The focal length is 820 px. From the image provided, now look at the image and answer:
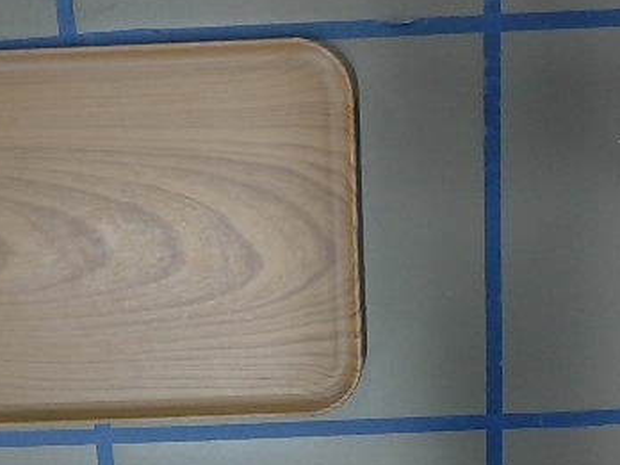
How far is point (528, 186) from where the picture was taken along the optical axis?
484 millimetres

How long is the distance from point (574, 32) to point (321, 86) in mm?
148

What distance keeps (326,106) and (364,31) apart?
0.156 ft

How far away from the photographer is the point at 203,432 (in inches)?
20.33

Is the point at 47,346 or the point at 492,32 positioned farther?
the point at 47,346

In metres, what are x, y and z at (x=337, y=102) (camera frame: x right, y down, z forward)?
(0.016, -0.075, 0.474)

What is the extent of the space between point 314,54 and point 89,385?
0.800 ft

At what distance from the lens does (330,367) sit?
505 mm

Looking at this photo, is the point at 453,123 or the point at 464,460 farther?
the point at 464,460

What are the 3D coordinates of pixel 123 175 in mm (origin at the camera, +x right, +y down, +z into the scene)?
(-110, -34, 486)

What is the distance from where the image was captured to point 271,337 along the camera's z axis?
1.648 feet

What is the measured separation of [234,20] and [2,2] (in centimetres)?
13.3

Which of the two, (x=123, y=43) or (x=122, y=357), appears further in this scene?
(x=122, y=357)

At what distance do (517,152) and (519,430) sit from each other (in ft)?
0.568

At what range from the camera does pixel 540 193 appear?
485 mm

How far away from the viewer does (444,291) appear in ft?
1.629

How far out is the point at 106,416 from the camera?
1.691 feet

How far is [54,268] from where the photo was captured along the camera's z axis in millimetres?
498

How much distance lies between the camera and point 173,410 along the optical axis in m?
0.514

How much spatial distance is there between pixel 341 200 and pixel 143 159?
0.389ft

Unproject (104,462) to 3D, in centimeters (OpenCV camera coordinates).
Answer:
(-12.9, 14.4, 52.2)
